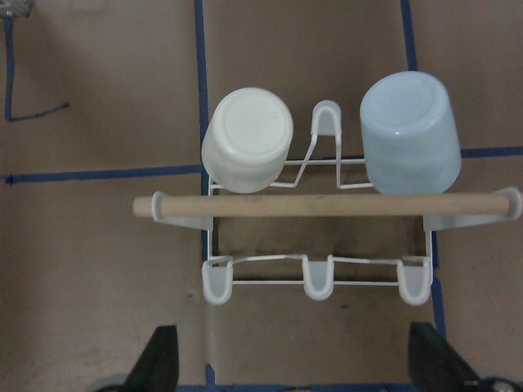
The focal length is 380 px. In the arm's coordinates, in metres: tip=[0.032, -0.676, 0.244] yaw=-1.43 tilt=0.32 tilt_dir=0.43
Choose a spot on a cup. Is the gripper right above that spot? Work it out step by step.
Cup: at (248, 138)
Where the gripper would land: (299, 296)
Gap right in the picture ≈ -0.029 m
Gap up in the picture ≈ 0.117 m
Picture right, in the arm's axes = (cos(yaw), sin(yaw)) = (cos(-1.43), sin(-1.43)) = (0.140, -0.990)
Picture up, in the arm's axes = (-sin(yaw), cos(yaw)) = (0.990, 0.140)
Move = gap right × picture right + gap up × picture up = -0.029 × (0.140, -0.990) + 0.117 × (0.990, 0.140) = (0.112, 0.045) m
New position = tip + move = (0.032, -0.676) + (0.112, 0.045) = (0.144, -0.631) m
Length of the move = √(0.112² + 0.045²) = 0.121 m
Lined up (within 0.02 m)? 0.121 ≥ 0.02, so no
